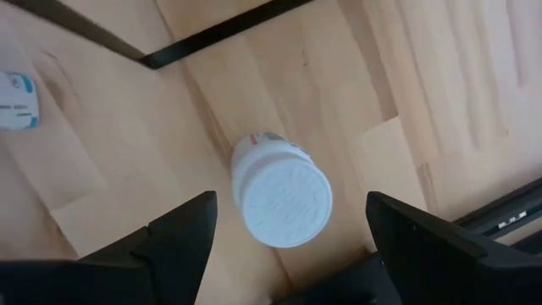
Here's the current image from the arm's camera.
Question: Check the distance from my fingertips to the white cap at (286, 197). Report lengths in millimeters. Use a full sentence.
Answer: Measured from the fingertips, the white cap at (286, 197) is 4 mm away.

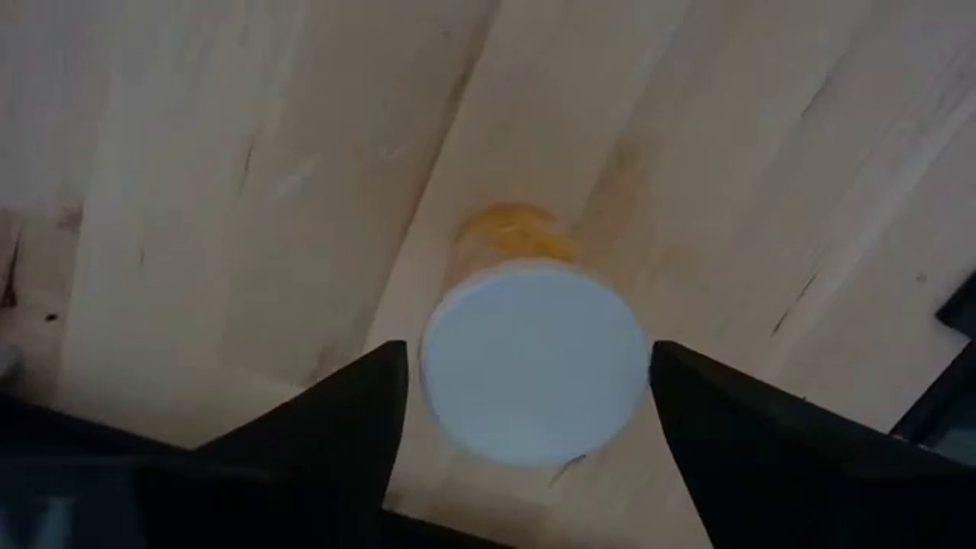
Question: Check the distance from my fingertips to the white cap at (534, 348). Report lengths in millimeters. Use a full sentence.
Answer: Measured from the fingertips, the white cap at (534, 348) is 7 mm away.

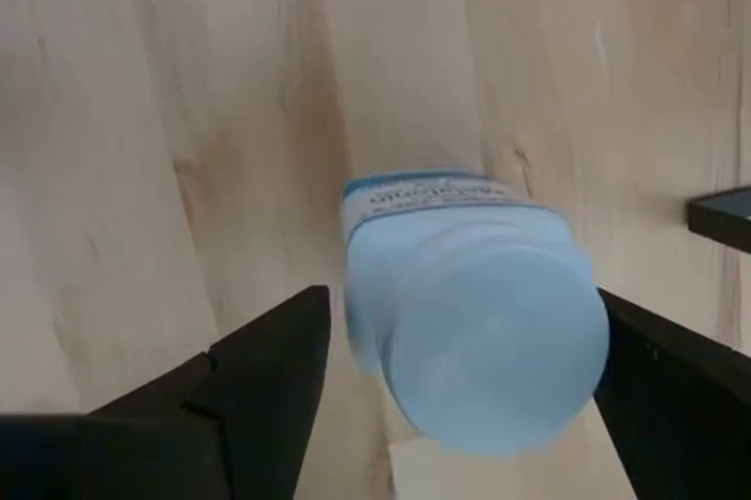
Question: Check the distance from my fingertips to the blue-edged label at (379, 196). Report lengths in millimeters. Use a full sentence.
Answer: Measured from the fingertips, the blue-edged label at (379, 196) is 35 mm away.

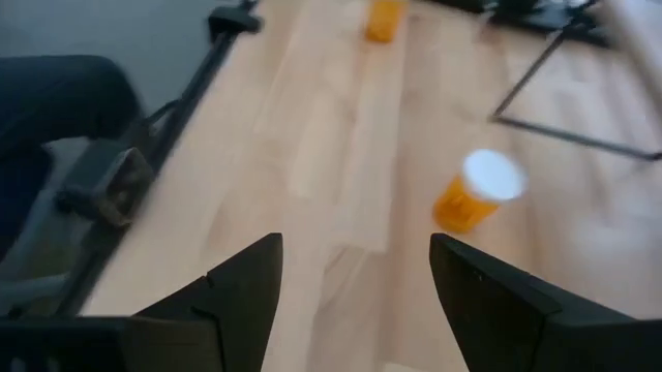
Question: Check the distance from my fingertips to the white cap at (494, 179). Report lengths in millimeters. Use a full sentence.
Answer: Measured from the fingertips, the white cap at (494, 179) is 172 mm away.

